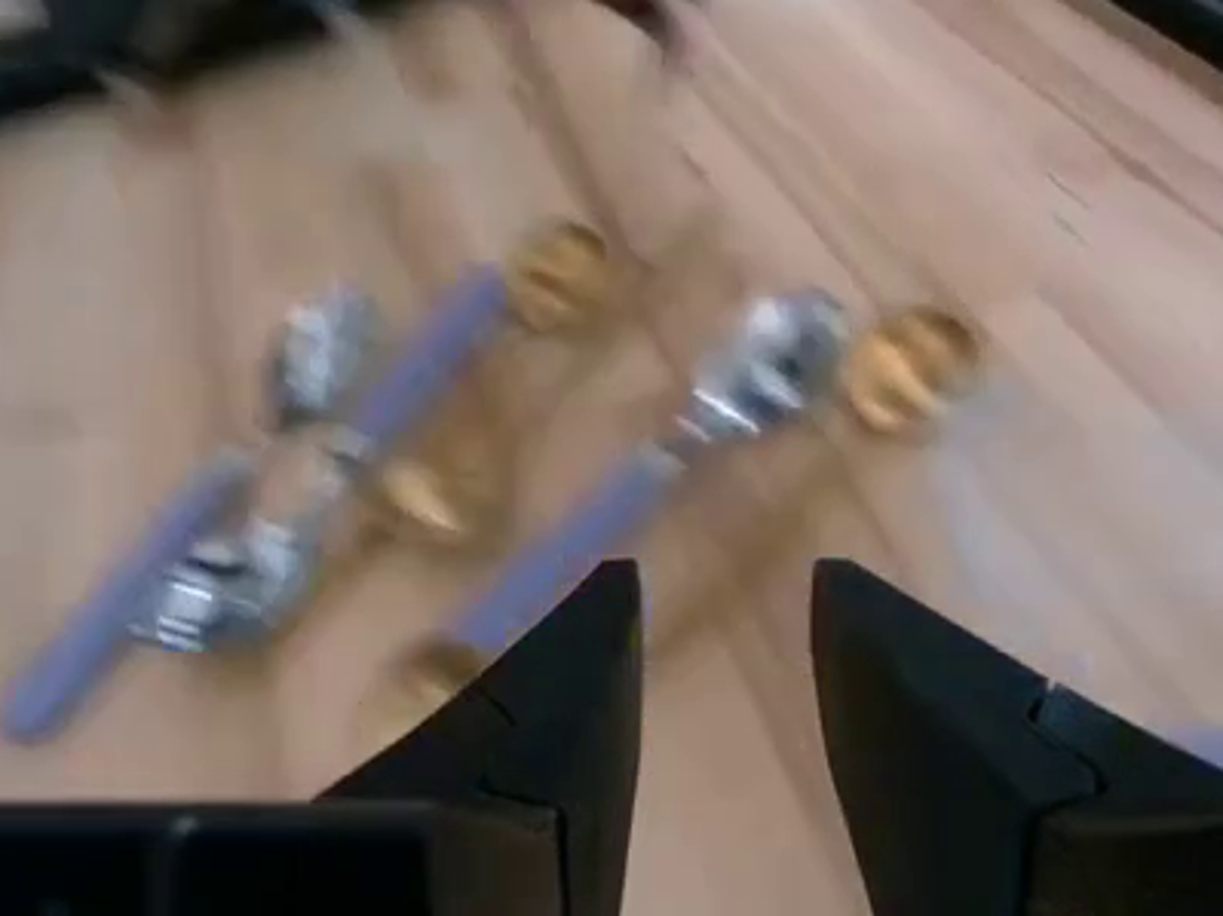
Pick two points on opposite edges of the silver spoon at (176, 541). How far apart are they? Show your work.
True span ≈ 16.2 cm
Edge pixels: (27, 740), (363, 294)
Span in the image = √((363 − 27)² + (740 − 294)²) = 558 px
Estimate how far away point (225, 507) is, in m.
0.300
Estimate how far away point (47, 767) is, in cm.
25.1
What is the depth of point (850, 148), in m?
0.381
